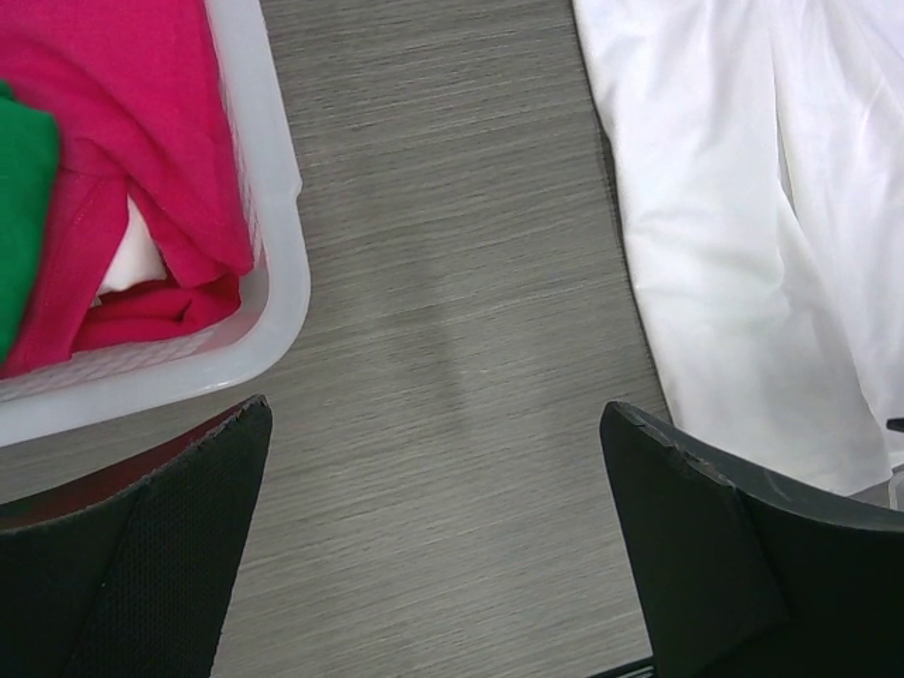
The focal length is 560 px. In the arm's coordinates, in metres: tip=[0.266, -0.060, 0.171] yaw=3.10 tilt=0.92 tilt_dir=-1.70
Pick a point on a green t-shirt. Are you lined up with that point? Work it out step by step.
Green t-shirt: at (30, 137)
Spot straight below the gripper: (410, 385)
Offset right in the image ~ -0.135 m
Offset up in the image ~ 0.089 m
Image right, in the arm's axes = (cos(yaw), sin(yaw)) = (cos(3.10), sin(3.10)) = (-0.999, 0.042)
Image up, in the arm's axes = (-sin(yaw), cos(yaw)) = (-0.042, -0.999)
Move = offset right * image right + offset up * image up = -0.135 * (-0.999, 0.042) + 0.089 * (-0.042, -0.999) = (0.131, -0.095) m
New position = tip + move = (0.266, -0.060) + (0.131, -0.095) = (0.397, -0.155) m
Length of the move = sqrt(0.131**2 + (-0.095)**2) = 0.162 m
Lined up (within 0.02 m)? 0.162 >= 0.02, so no
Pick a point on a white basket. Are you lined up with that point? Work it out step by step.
White basket: at (105, 384)
Spot straight below the gripper: (410, 385)
Offset right in the image ~ -0.109 m
Offset up in the image ~ 0.005 m
Image right, in the arm's axes = (cos(yaw), sin(yaw)) = (cos(3.10), sin(3.10)) = (-0.999, 0.042)
Image up, in the arm's axes = (-sin(yaw), cos(yaw)) = (-0.042, -0.999)
Move = offset right * image right + offset up * image up = -0.109 * (-0.999, 0.042) + 0.005 * (-0.042, -0.999) = (0.109, -0.010) m
New position = tip + move = (0.266, -0.060) + (0.109, -0.010) = (0.375, -0.070) m
Length of the move = sqrt(0.109**2 + (-0.010)**2) = 0.109 m
Lined up (within 0.02 m)? 0.109 >= 0.02, so no
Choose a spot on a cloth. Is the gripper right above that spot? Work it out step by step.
Cloth: at (752, 113)
Spot straight below the gripper: (410, 385)
Offset right in the image ~ 0.192 m
Offset up in the image ~ 0.153 m
Image right, in the arm's axes = (cos(yaw), sin(yaw)) = (cos(3.10), sin(3.10)) = (-0.999, 0.042)
Image up, in the arm's axes = (-sin(yaw), cos(yaw)) = (-0.042, -0.999)
Move = offset right * image right + offset up * image up = 0.192 * (-0.999, 0.042) + 0.153 * (-0.042, -0.999) = (-0.198, -0.145) m
New position = tip + move = (0.266, -0.060) + (-0.198, -0.145) = (0.068, -0.205) m
Length of the move = sqrt((-0.198)**2 + (-0.145)**2) = 0.245 m
Lined up (within 0.02 m)? 0.245 >= 0.02, so no
